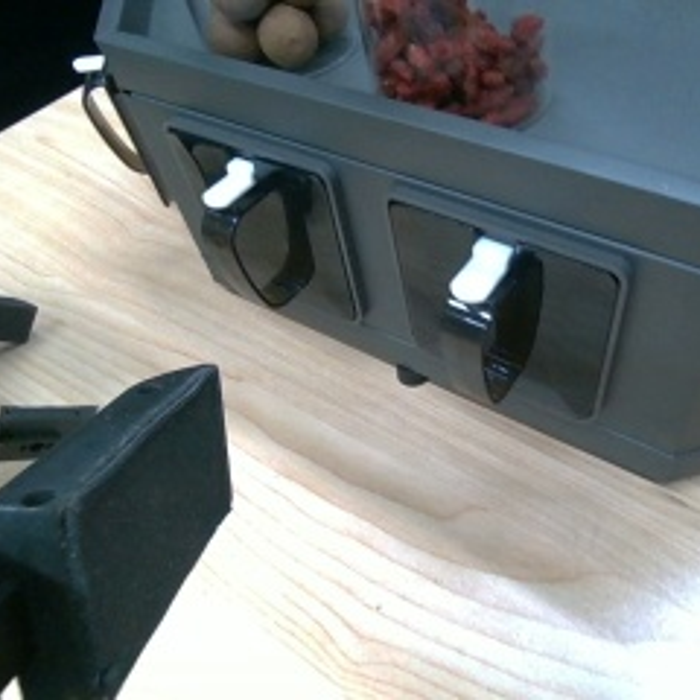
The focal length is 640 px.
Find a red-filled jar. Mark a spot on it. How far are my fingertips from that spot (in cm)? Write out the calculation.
Where the fingertips would meet: at (495, 386), depth ≈ 11.2 cm
Red-filled jar: at (456, 51), depth ≈ 19.0 cm
Ahead = object depth − fingertip depth = 19.0 − 11.2 = 7.8 cm
Right of the fingertips ≈ -0.5 cm
Down from the fingertips ≈ -9.6 cm
Distance = √(ahead² + right² + down²) = √(7.8² + (-0.5)² + (-9.6)²) = 12.4 cm
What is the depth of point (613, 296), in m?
0.18
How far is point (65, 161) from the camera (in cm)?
45.3
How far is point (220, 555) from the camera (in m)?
0.25
